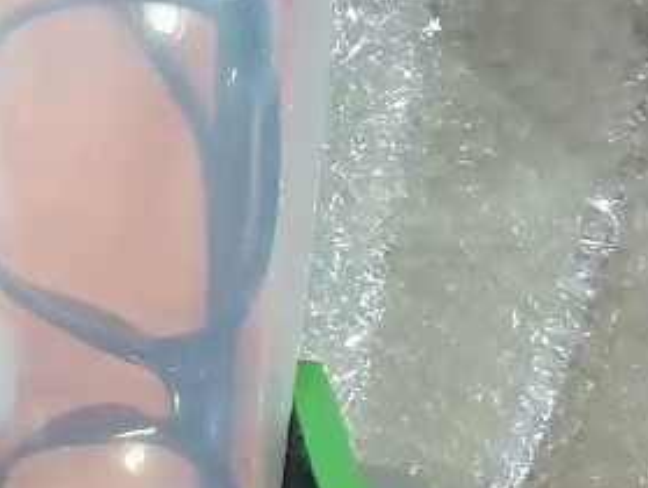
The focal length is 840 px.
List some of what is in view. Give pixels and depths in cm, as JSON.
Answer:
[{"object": "case", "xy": [117, 296], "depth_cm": 12.3}]

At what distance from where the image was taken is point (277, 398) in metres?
0.136

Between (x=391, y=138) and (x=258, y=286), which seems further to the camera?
(x=391, y=138)

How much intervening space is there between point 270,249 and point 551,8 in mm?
78

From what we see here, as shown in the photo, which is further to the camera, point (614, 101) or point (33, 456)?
point (614, 101)

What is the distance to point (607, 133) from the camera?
168mm

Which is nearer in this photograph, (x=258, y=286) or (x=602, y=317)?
(x=258, y=286)

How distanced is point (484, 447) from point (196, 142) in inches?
4.51

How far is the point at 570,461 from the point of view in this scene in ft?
0.625

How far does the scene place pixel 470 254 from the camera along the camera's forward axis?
178 millimetres

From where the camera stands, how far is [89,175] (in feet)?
0.384

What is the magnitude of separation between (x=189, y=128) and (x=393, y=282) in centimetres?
7.2

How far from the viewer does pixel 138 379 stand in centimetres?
12.8

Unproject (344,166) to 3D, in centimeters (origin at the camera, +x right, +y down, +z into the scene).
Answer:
(0.4, -1.5, 16.3)

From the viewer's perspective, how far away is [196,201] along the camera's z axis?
12.2 centimetres

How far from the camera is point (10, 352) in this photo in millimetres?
122

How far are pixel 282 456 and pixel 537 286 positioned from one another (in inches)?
2.89

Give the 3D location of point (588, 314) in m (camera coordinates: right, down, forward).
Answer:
(0.059, 0.016, 0.182)
